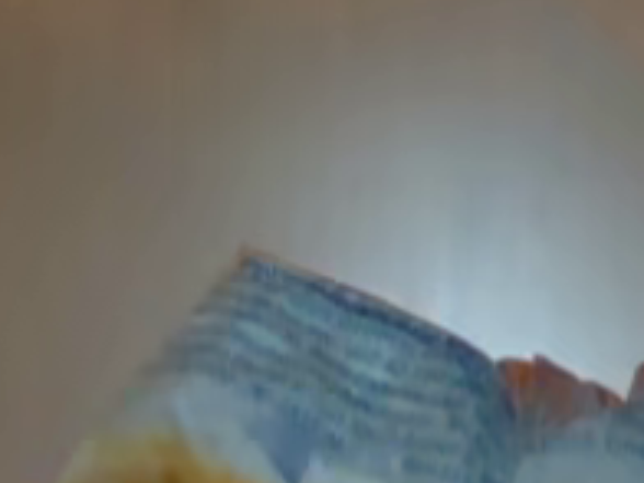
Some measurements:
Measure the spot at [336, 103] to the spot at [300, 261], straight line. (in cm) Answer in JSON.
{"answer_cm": 4.3}
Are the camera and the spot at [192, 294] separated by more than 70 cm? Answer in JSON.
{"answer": false}
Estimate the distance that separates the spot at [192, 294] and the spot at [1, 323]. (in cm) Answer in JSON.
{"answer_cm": 5.7}
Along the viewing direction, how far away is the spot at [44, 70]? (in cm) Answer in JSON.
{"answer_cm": 28.9}
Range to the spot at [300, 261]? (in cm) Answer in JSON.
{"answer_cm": 28.3}
